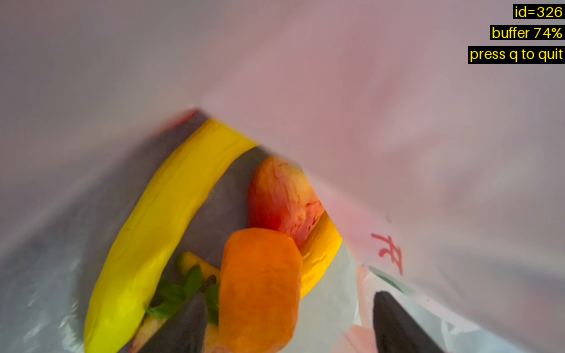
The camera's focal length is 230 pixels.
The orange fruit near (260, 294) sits 4.3 inches from the camera.
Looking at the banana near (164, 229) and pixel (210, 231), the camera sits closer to the banana near (164, 229).
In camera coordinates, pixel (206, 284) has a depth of 5.3 inches.
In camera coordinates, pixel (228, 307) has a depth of 4.3 inches.
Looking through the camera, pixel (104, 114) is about 4.8 inches away.
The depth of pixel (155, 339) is 2.8 inches.
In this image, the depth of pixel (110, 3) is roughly 4.8 inches.
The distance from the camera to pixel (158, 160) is 5.4 inches.
